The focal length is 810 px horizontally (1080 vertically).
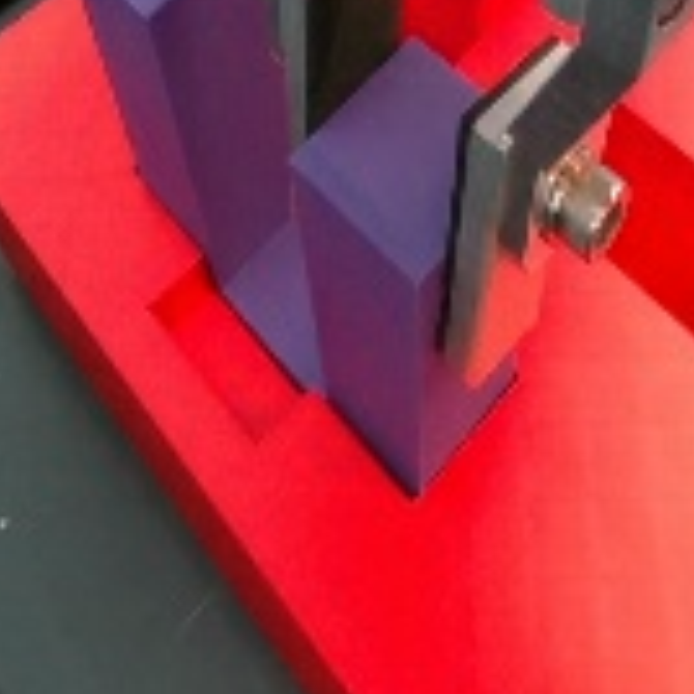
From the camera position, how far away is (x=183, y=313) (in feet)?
0.681

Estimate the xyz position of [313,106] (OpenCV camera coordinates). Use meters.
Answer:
(-0.006, -0.031, 0.143)

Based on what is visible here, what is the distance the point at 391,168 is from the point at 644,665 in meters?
0.085

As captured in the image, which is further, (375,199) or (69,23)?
(69,23)

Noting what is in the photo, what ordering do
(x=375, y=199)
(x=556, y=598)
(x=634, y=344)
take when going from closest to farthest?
1. (x=375, y=199)
2. (x=556, y=598)
3. (x=634, y=344)

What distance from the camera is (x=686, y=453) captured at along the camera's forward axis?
0.558 feet

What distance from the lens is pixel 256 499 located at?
17.2 centimetres

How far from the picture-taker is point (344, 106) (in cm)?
14.2

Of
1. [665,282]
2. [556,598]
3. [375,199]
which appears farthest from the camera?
[665,282]

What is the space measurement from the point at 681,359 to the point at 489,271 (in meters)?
0.081

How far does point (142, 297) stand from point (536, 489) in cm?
9.9

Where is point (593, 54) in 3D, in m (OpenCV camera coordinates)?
(0.032, -0.029, 0.107)

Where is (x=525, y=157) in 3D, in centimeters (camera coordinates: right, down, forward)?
(2.4, -1.9, 11.1)

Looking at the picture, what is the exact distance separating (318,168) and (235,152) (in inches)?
2.41

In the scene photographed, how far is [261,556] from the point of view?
0.547ft

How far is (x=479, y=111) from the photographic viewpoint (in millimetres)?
114

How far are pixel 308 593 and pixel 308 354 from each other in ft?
0.169

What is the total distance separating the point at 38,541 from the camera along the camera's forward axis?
23.0cm

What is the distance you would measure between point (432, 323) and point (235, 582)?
94 millimetres

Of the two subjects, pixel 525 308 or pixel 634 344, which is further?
pixel 634 344

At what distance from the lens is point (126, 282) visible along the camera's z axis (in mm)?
201

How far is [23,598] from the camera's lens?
222mm
